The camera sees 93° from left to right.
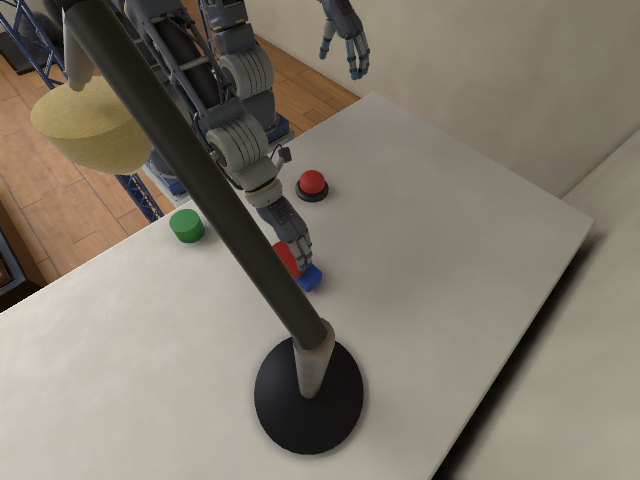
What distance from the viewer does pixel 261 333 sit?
615mm

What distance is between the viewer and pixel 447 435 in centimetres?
53.5

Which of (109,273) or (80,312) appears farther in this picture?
(109,273)

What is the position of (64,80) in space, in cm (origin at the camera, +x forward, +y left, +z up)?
(262.0, 220.2, 137.5)

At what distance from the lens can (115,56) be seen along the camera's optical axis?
0.578 feet

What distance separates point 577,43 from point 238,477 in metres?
2.163

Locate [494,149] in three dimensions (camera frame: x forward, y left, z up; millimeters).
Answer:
(2075, -1191, 618)

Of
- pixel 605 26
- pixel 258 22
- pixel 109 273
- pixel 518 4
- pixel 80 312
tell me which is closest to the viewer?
pixel 80 312

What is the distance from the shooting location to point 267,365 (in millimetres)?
571

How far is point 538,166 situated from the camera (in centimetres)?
193.4

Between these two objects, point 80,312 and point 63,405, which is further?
point 80,312

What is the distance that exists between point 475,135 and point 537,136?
37.5 centimetres

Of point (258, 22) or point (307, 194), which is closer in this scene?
point (307, 194)

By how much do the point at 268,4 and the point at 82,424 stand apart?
338.6 cm

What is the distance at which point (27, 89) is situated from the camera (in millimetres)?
2533

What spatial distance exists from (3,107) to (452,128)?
3.474 meters

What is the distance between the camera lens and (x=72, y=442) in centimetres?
50.7

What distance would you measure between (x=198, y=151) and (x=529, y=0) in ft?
6.775

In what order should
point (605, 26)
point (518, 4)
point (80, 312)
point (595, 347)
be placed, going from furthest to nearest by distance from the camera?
point (518, 4) > point (605, 26) > point (80, 312) > point (595, 347)

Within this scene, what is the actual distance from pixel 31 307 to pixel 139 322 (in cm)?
22.8

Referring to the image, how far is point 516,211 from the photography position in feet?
2.668

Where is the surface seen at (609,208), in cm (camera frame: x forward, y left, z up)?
(92.5, -88.1, 9.6)

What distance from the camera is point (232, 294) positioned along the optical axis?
657mm
